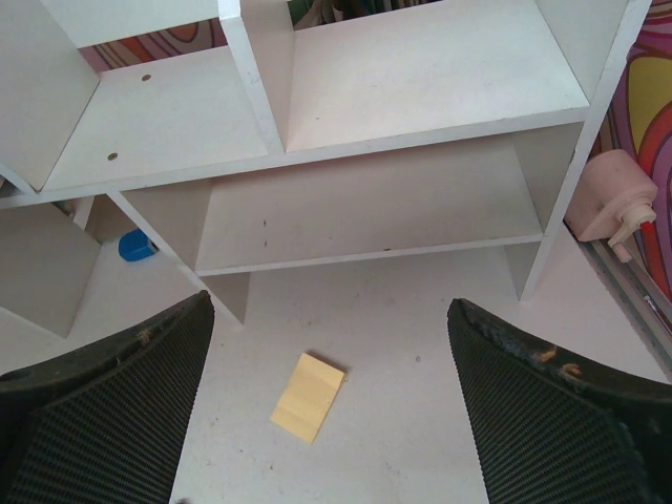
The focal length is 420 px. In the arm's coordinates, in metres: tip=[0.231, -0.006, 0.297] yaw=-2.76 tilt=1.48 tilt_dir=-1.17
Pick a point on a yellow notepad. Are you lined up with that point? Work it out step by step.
Yellow notepad: pixel (307, 399)
Where the gripper would land if it went straight down: (398, 450)
Gap right in the image ≈ -0.088 m
Gap up in the image ≈ 0.048 m
Image right, in the arm's axes = (cos(yaw), sin(yaw)) = (cos(-2.76), sin(-2.76)) = (-0.928, -0.372)
Image up, in the arm's axes = (-sin(yaw), cos(yaw)) = (0.372, -0.928)
Move = gap right * image right + gap up * image up = -0.088 * (-0.928, -0.372) + 0.048 * (0.372, -0.928) = (0.100, -0.012) m
Goal = tip + move = (0.231, -0.006) + (0.100, -0.012) = (0.331, -0.018) m
Distance to move = sqrt(0.100^2 + (-0.012)^2) = 0.101 m
Lined up (within 0.02 m)? 0.101 >= 0.02, so no
